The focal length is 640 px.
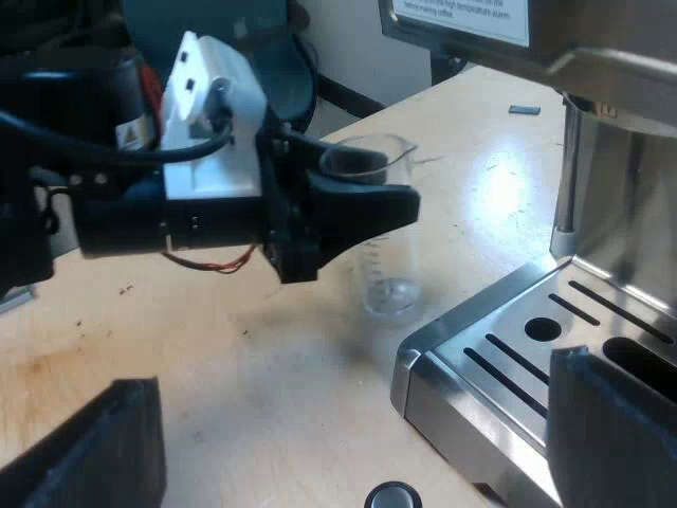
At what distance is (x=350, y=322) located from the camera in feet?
1.53

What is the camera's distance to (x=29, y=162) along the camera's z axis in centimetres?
26.7

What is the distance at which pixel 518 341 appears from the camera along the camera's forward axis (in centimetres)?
34.7

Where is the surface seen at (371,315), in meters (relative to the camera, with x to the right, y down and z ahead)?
(0.017, 0.036, 0.464)

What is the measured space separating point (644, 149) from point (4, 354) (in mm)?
470

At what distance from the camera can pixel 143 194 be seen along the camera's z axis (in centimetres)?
33.1

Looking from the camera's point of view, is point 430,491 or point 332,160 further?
point 332,160

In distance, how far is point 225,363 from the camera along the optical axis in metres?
0.46

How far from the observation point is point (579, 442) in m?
0.10

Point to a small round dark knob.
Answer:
(394, 495)

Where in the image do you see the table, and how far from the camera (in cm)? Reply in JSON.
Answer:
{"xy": [212, 360], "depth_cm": 46.0}

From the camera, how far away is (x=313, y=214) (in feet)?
1.13

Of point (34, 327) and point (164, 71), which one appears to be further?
point (164, 71)

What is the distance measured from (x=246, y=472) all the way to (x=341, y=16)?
217.6 centimetres

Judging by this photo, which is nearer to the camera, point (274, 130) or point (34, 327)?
point (274, 130)

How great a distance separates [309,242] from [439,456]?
14.4 centimetres

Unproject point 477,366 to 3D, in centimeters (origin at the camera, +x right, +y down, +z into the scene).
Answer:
(6.8, 5.3, 33.9)

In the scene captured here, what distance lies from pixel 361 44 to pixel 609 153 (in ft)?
6.86

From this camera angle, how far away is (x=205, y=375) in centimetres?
45.0

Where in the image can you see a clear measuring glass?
(385,255)
